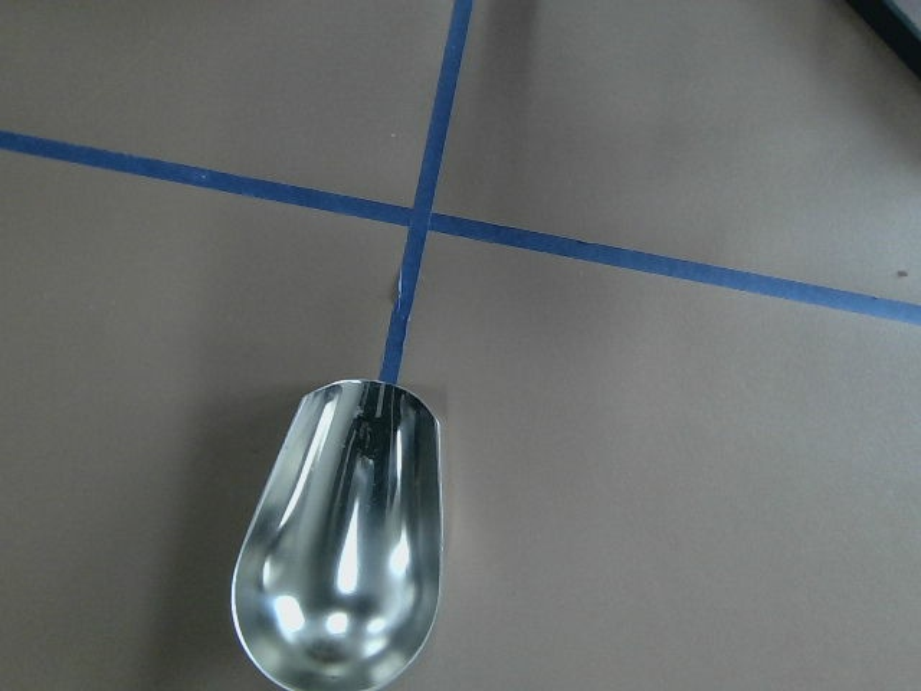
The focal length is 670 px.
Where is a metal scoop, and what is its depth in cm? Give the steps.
Pixel: (337, 575)
Opposite edges: (246, 535), (441, 535)
Apparent size = 441 - 246 = 195 px
Physical size: about 9.4 cm
Depth = focal length * physical size / apparent size = 670 * 9.4 / 195 = 32.3 cm
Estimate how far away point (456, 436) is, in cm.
35.4
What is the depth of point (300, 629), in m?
0.320
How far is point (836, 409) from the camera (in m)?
0.353
